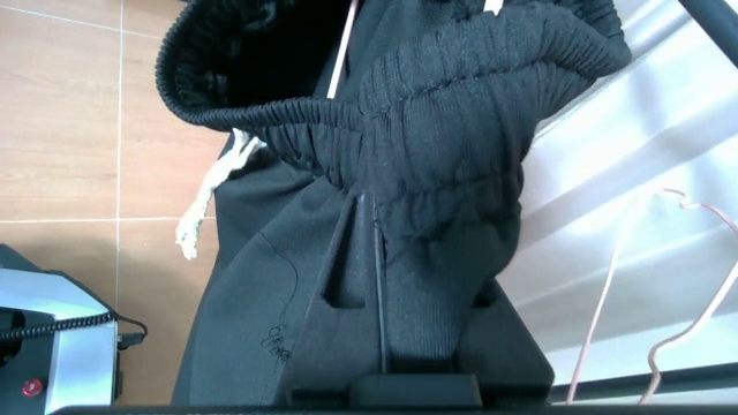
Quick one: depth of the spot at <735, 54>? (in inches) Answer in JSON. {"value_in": 12.5}
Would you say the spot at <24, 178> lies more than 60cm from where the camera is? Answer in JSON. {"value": true}
